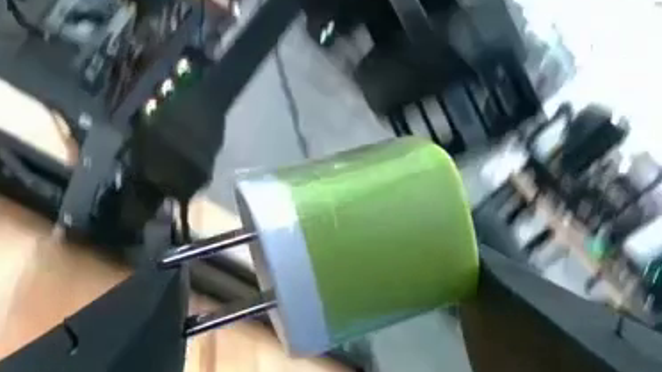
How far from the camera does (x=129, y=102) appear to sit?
218.3 centimetres

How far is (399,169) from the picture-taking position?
0.096 meters

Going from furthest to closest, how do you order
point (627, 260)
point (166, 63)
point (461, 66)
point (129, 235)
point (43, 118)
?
point (627, 260)
point (166, 63)
point (43, 118)
point (129, 235)
point (461, 66)

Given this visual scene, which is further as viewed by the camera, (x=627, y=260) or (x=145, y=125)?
(x=627, y=260)

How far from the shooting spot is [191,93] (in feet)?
1.753

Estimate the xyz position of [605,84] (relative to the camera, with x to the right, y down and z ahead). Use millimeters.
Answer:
(1806, -674, 3987)

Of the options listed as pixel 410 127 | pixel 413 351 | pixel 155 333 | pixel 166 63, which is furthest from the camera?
pixel 413 351

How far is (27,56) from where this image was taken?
2121 mm

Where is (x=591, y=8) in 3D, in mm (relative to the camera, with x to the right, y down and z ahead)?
(1637, -1128, 3792)

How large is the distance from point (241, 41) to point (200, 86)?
0.057 metres

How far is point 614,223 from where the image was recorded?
3.916 meters

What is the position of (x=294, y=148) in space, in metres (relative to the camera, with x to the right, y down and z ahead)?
(-0.257, -0.255, 3.920)

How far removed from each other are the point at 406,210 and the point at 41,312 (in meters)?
0.468

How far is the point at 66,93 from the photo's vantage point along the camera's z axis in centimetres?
211.6

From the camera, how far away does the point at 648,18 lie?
12.265 feet

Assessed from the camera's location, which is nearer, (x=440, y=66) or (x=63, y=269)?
(x=440, y=66)

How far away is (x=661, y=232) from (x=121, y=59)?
333.4 cm

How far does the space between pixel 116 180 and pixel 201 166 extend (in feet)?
0.322

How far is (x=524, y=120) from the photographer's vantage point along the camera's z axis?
0.242m

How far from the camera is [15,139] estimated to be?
58.1 cm

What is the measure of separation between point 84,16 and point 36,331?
100.37 inches

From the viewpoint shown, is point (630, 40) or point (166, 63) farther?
point (630, 40)

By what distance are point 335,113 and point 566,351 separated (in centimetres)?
510.5
